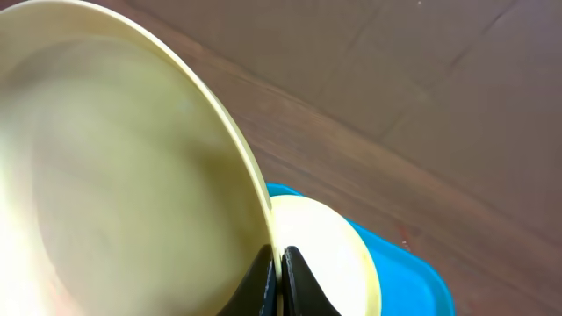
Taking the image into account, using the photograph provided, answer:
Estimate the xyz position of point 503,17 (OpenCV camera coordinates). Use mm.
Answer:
(290, -180, 363)

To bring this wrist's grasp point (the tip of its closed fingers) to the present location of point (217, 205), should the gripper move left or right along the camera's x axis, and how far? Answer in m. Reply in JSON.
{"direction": "left", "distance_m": 0.022}

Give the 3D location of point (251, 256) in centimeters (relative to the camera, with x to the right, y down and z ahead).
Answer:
(-1.0, 3.5, 10.1)

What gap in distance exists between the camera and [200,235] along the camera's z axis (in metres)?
0.109

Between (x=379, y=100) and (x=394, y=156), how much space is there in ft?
0.380

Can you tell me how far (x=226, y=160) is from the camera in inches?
3.87

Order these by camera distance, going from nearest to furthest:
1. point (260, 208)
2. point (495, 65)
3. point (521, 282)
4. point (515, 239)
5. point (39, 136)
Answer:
point (260, 208)
point (39, 136)
point (495, 65)
point (521, 282)
point (515, 239)

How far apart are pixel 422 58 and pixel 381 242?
276mm

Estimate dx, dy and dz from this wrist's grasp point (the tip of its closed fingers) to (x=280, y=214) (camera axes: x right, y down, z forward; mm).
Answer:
(3, 34, 246)

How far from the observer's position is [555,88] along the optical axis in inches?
15.63

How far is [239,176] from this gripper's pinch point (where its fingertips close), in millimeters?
31

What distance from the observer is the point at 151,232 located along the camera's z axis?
0.116 metres

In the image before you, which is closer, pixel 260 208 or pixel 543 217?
pixel 260 208

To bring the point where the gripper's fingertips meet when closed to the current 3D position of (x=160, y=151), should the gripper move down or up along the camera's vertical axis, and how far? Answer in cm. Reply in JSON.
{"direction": "up", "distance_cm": 3.7}

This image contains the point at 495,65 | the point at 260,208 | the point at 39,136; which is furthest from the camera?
the point at 495,65

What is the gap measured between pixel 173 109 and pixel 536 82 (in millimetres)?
508

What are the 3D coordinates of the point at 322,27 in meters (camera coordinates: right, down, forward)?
(0.068, -0.197, 0.433)

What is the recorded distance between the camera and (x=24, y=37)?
10.6cm

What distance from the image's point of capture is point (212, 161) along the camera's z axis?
0.332ft

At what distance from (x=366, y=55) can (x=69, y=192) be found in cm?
42.8

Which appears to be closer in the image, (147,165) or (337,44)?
(147,165)

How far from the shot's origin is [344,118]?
523 millimetres

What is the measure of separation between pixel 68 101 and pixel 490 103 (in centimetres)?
52.4

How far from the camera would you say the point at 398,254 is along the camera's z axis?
0.378 meters

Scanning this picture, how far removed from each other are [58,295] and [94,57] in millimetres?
111

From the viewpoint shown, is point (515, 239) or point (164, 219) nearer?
point (164, 219)

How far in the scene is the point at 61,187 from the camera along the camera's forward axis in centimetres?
12.5
